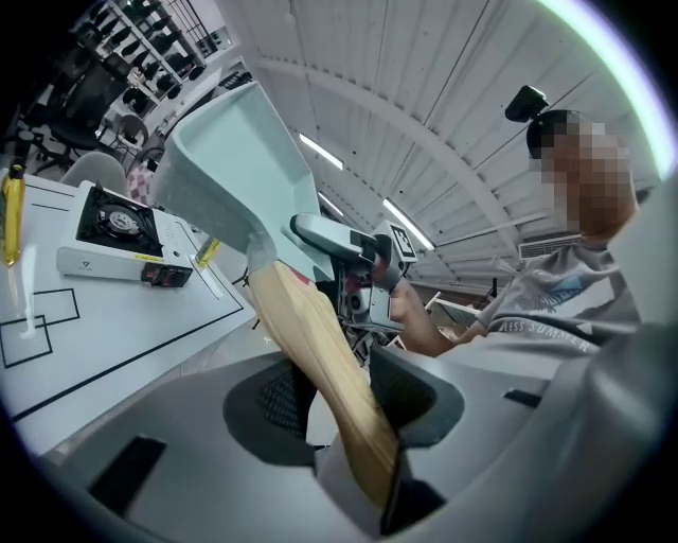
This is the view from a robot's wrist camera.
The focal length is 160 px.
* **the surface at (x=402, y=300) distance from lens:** 0.22 metres.
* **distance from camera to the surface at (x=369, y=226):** 4.80 metres.
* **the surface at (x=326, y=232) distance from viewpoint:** 0.16 metres.
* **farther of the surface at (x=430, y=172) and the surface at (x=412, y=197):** The surface at (x=412, y=197).
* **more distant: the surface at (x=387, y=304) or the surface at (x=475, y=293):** The surface at (x=475, y=293).
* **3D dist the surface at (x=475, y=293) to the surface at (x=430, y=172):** 2.29 metres.
